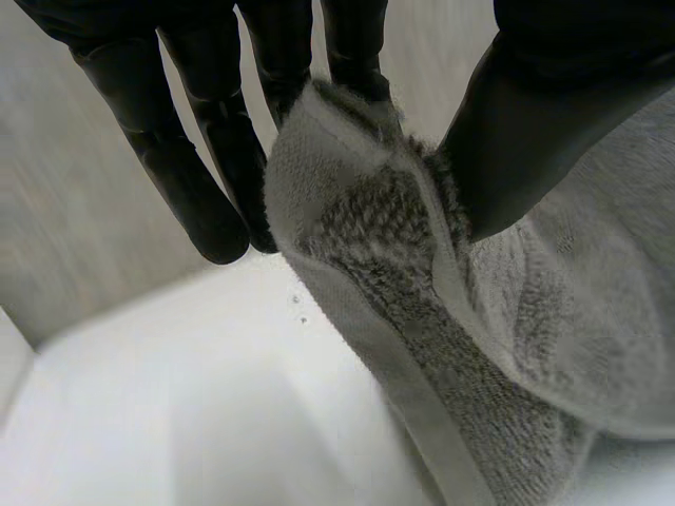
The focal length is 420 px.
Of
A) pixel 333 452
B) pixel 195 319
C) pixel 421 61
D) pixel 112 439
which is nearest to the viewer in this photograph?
pixel 333 452

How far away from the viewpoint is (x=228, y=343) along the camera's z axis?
469 mm

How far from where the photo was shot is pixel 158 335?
527 mm

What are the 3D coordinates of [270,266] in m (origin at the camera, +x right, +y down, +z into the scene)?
(-0.103, 0.015, 0.625)

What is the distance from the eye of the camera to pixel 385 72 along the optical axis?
68.8cm

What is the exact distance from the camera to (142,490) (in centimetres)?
32.2

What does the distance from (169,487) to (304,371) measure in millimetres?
142

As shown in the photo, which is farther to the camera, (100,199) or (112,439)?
(100,199)

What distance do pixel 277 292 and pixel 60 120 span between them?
36.1 cm

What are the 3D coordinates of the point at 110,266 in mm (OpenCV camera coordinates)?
(-338, 14, 610)

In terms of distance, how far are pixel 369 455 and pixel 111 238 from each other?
1.635 ft

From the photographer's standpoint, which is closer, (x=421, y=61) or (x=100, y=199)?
(x=100, y=199)

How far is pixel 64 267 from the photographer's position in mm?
587

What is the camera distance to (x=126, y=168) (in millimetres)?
580

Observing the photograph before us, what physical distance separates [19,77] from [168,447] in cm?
48.1

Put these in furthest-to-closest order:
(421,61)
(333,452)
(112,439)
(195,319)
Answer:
(421,61), (195,319), (112,439), (333,452)

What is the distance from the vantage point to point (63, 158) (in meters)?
0.548

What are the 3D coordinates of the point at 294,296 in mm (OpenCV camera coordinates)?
(-55, 51, 522)

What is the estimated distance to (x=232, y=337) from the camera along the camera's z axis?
1.567 feet

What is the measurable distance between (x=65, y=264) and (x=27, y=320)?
0.098 m

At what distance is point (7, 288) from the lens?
567 millimetres

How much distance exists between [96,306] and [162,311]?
120 mm

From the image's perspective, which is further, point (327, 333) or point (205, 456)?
point (327, 333)
